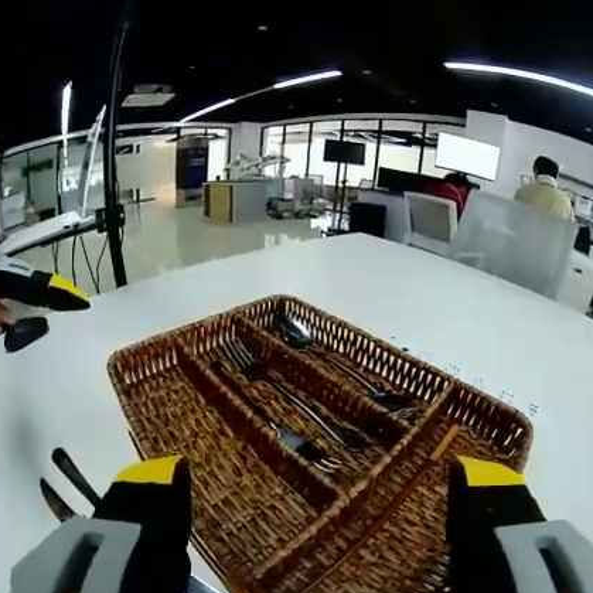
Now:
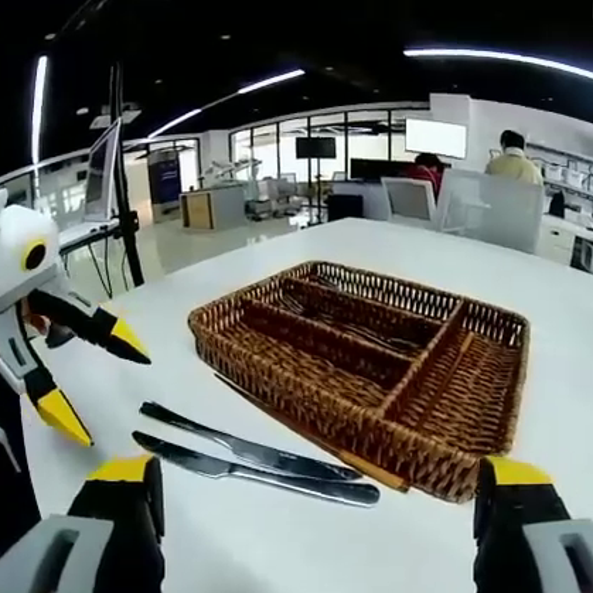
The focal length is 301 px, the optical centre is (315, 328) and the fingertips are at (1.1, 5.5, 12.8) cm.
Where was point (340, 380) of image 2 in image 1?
[257, 479]
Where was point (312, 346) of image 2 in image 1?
[235, 423]
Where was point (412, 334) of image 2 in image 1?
[369, 429]
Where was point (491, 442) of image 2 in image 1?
out of view
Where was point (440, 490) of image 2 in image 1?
out of view
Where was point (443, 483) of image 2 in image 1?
out of view
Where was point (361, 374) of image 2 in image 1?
[284, 477]
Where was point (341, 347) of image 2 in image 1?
[262, 440]
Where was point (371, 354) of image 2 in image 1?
[292, 463]
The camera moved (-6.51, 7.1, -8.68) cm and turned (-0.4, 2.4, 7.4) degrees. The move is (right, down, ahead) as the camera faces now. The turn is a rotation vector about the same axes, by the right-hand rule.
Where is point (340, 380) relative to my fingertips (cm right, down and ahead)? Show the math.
In image 1: (257, 479)
Lens distortion: too large to triangulate
Estimated depth ≈ 29.9 cm
Right of the camera = (x - centre x) · depth / focal length = (340 - 315) · 29.9 / 301 = 2.5 cm
Down from the camera = (y - centre y) · depth / focal length = (380 - 328) · 29.9 / 301 = 5.2 cm
Offset = (right, down, depth) - fingertips = (2.5, 5.2, 29.9) - (1.1, 5.5, 12.8) = (1.4, -0.3, 17.1) cm
Between the fingers? no
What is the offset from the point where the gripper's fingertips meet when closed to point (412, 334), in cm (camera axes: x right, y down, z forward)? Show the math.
In image 1: (369, 429)
Lens distortion: small
Without the rotation = (369, 429) rotated by (0.4, -2.4, -7.4) degrees = (368, 419)
Disparity in y = 419 - 334 = 85 px
Pixels from centre = 419 - 328 = 91 px
Depth = (focal length · move down - pixels from centre · move ahead) / disparity = (301 · 7.1 - 91 · (-8.68)) / 85 = (2137.1 - (-789.88)) / 85 = 2926.98 / 85 = 34.4 cm
Right of the camera ≈ 11.6 cm
Down from the camera ≈ 0.8 cm
Offset = (right, down, depth) - fingertips = (11.6, 0.8, 34.4) - (1.1, 5.5, 12.8) = (10.5, -4.7, 21.6) cm
Between the fingers? no
